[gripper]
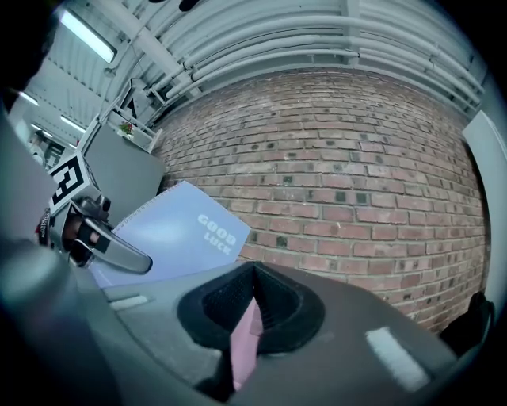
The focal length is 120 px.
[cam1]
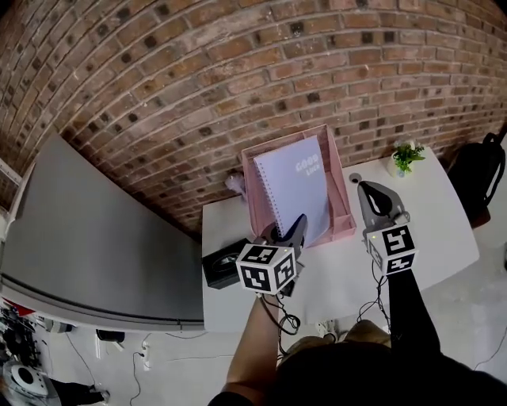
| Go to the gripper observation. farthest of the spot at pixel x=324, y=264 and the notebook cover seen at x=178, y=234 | the spot at pixel x=324, y=264 |
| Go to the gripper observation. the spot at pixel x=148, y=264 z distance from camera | 0.118 m |
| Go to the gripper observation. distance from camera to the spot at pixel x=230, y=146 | 0.624 m |
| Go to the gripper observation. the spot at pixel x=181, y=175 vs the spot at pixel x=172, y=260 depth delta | 0.577 m |
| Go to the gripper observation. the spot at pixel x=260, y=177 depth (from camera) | 0.504 m |
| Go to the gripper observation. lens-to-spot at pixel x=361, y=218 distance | 0.327 m |
